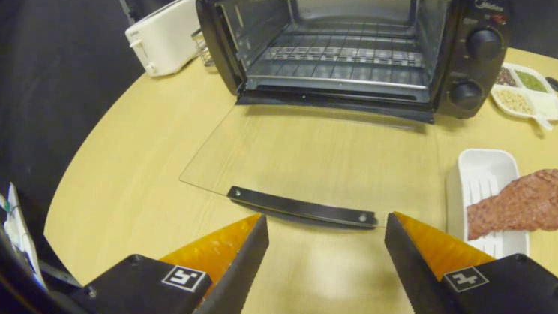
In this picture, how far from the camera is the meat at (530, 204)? Looking through the camera, the meat at (530, 204) is about 12.6 centimetres away.
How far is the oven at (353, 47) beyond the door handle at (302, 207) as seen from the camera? The depth of the oven at (353, 47) exceeds that of the door handle at (302, 207) by 14.0 centimetres.
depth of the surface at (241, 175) The surface at (241, 175) sits 29.9 centimetres from the camera.
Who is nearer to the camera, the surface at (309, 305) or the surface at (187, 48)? Of the surface at (309, 305) and the surface at (187, 48), the camera is closer to the surface at (309, 305).
